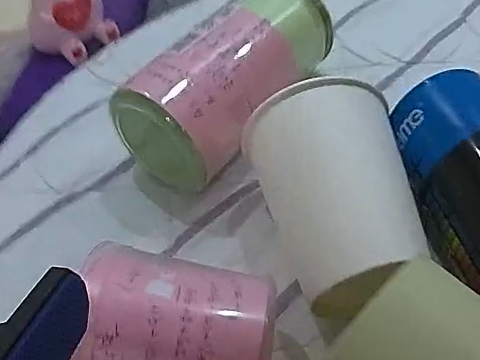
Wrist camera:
left or right: which way does the white paper cup at x=338, y=179 go to reach the pink-green jar? Left
In this wrist-camera shot, is the white paper cup at x=338, y=179 to the right or the left of the pink cup at x=173, y=336? Right
Which way in the image, up or down, should the robot move the pink-green jar to put it at the pink cup at x=173, y=336? Down
When the pink-green jar is moved over to the pink cup at x=173, y=336, does it end up farther from the camera or closer to it? Closer
Toward the pink cup at x=173, y=336 in the image: is the white paper cup at x=338, y=179 moved up or down? Down
Quick one: the white paper cup at x=338, y=179 wider than 2.6 centimeters? Yes
